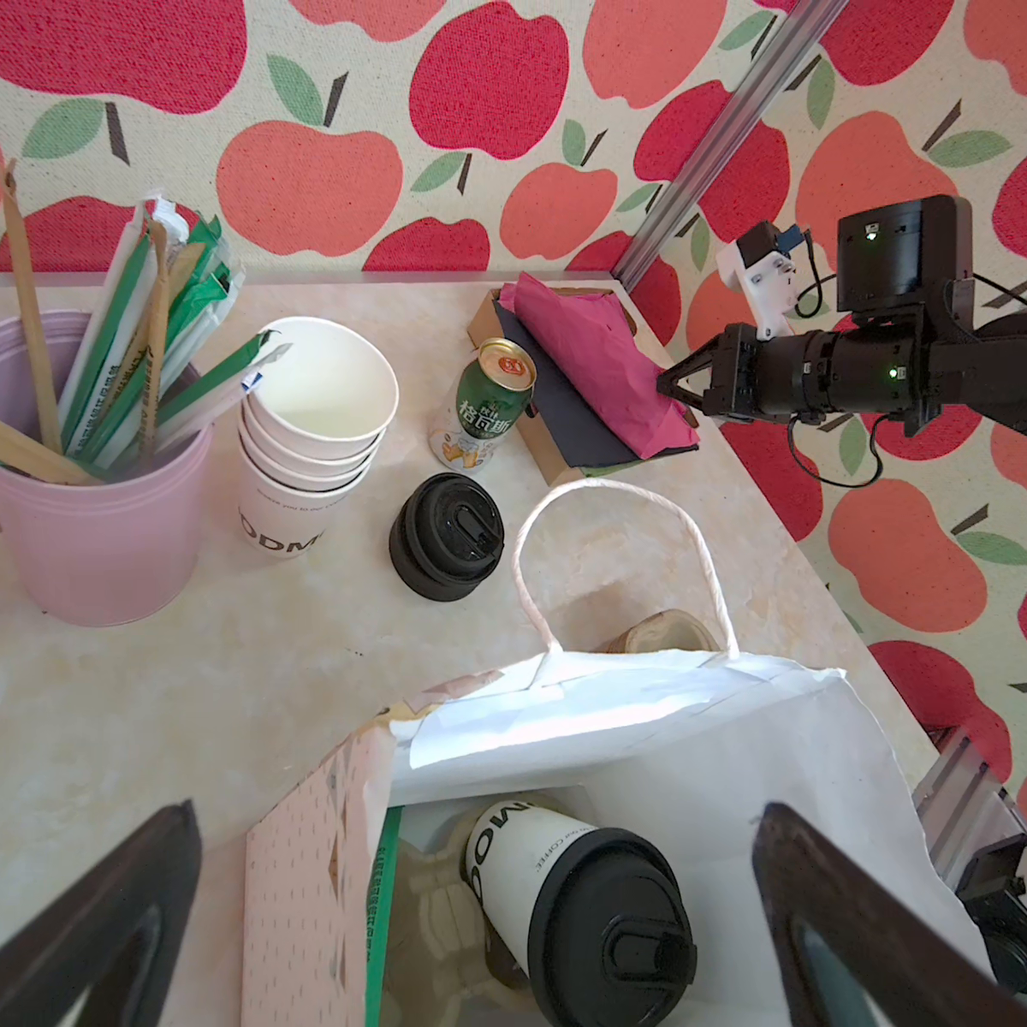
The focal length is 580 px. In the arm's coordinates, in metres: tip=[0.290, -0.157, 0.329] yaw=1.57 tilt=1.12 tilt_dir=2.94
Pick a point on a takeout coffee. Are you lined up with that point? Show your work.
Takeout coffee: pixel (582, 897)
Going straight down, the gripper lands at: (364, 871)
Offset right in the picture ≈ 0.132 m
Offset up in the picture ≈ 0.001 m
Picture right, in the arm's axes = (cos(yaw), sin(yaw)) = (cos(1.57), sin(1.57)) = (0.001, 1.000)
Picture up, in the arm's axes = (-sin(yaw), cos(yaw)) = (-1.000, 0.001)
Move = offset right × picture right + offset up × picture up = 0.132 × (0.001, 1.000) + 0.001 × (-1.000, 0.001) = (-0.001, 0.132) m
Target = tip + move = (0.290, -0.157) + (-0.001, 0.132) = (0.289, -0.025) m
Length of the move = √((-0.001)² + 0.132²) = 0.132 m
Lined up (within 0.02 m)? 0.132 ≥ 0.02, so no
